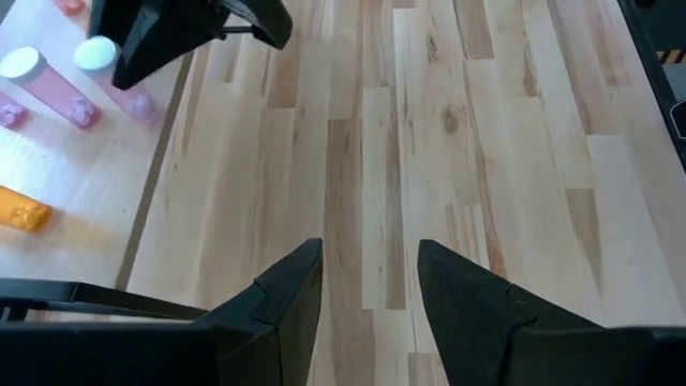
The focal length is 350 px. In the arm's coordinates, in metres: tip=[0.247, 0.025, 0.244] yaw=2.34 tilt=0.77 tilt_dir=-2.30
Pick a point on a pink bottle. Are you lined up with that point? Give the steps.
Pink bottle: at (27, 70)
Where the gripper would land if it went straight down: (376, 321)
Offset right in the picture ≈ -0.221 m
Offset up in the picture ≈ 0.140 m
Picture right, in the arm's axes = (cos(yaw), sin(yaw)) = (cos(2.34), sin(2.34)) = (-0.696, 0.718)
Picture up, in the arm's axes = (-sin(yaw), cos(yaw)) = (-0.718, -0.696)
Move = offset right · picture right + offset up · picture up = -0.221 · (-0.696, 0.718) + 0.140 · (-0.718, -0.696) = (0.053, -0.256) m
Target = tip + move = (0.247, 0.025) + (0.053, -0.256) = (0.300, -0.231) m
Distance to move = √(0.053² + (-0.256)²) = 0.261 m
Lined up (within 0.02 m)? 0.261 ≥ 0.02, so no
